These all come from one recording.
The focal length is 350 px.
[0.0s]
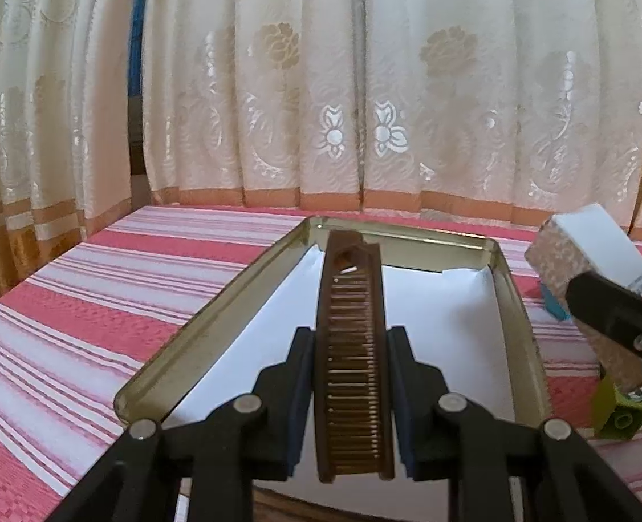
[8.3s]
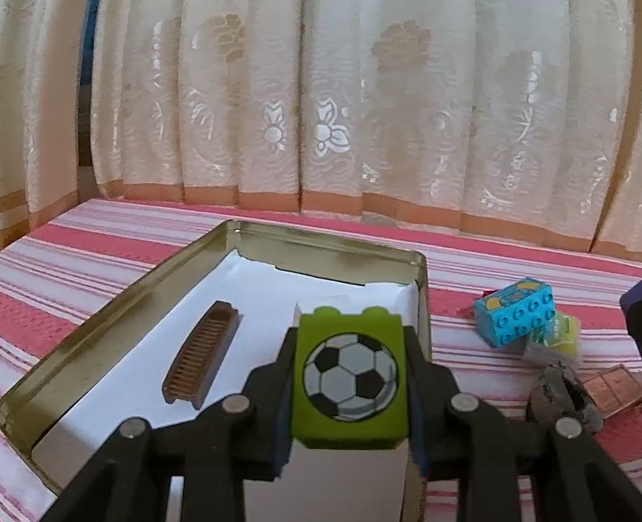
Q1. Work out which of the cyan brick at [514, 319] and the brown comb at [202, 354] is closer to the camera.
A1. the brown comb

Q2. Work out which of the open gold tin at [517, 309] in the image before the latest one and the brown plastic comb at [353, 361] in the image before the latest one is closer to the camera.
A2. the brown plastic comb

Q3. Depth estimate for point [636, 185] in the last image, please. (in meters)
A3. 0.404 m

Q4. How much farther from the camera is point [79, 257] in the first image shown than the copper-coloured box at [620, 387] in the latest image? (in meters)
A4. 0.195 m

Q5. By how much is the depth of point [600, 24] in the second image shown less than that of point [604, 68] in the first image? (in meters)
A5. 0.048 m

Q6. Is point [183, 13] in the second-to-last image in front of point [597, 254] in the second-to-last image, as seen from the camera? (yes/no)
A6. no

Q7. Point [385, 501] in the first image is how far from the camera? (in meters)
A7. 0.136 m

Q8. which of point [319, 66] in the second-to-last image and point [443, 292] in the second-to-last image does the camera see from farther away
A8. point [319, 66] in the second-to-last image

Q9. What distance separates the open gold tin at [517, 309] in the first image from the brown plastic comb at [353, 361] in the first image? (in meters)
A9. 0.160 m

